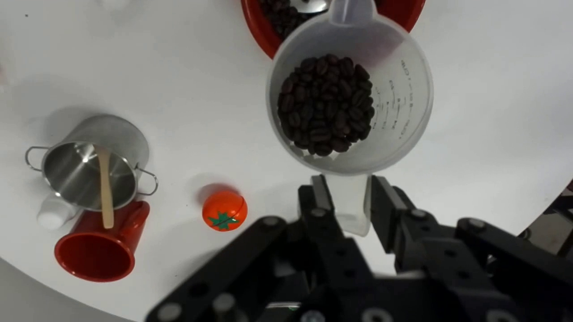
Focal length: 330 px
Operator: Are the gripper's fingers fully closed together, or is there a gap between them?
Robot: There is a gap; partly open
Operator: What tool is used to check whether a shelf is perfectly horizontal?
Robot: A spirit level
Operator: Identify the one closer to the camera: the bowl at [258, 29] or pixel [476, 302].
Robot: Pixel [476, 302]
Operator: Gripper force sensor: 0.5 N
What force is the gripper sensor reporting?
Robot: The gripper force sensor reads 0.5 N.
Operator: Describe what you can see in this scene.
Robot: A black gripper reaches over a white table towards a translucent measuring cup holding dark coffee beans, with a red bowl of more beans partly behind it. To the left are a small metal pot with a wooden utensil, a red cup lying on its side and a small red tomato with a green top.
Operator: At what distance from the camera does the toy tomato at [224, 210] appear?
Robot: 437 mm
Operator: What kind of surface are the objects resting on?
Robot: A plain white tabletop
